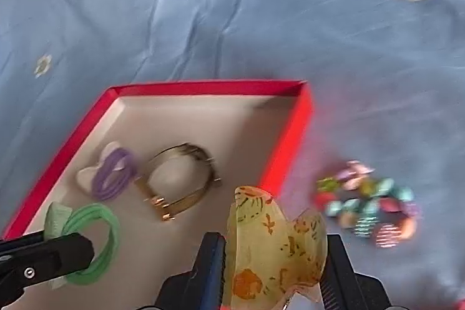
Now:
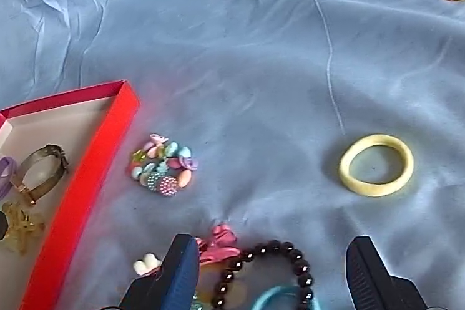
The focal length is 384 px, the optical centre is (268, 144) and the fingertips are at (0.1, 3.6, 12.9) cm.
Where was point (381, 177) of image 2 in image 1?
out of view
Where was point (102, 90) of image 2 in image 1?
[265, 86]
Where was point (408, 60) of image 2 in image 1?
out of view
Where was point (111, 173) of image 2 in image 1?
[285, 199]
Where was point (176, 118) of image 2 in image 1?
[374, 143]
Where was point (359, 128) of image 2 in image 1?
out of view
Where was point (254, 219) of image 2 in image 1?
out of view
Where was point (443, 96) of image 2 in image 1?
out of view
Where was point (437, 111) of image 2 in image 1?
out of view
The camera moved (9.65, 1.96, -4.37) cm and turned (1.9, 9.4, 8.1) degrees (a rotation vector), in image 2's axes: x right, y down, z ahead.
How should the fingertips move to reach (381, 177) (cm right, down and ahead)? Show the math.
Match in image 1: out of view, so can't triangulate
Depth by eye ≈ 18.9 cm
Right of the camera ≈ 5.8 cm
Down from the camera ≈ 1.7 cm
Offset = (right, down, depth) − fingertips = (5.8, 1.7, 18.9) − (0.1, 3.6, 12.9) = (5.7, -1.9, 6.0) cm
Between the fingers? no
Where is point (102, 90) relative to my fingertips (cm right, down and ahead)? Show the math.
Match in image 1: (265, 86)
Lens distortion: too large to triangulate
Depth by eye ≈ 31.7 cm
Right of the camera ≈ -14.8 cm
Down from the camera ≈ -4.8 cm
Offset = (right, down, depth) − fingertips = (-14.8, -4.8, 31.7) − (0.1, 3.6, 12.9) = (-14.9, -8.4, 18.8) cm
Between the fingers? no
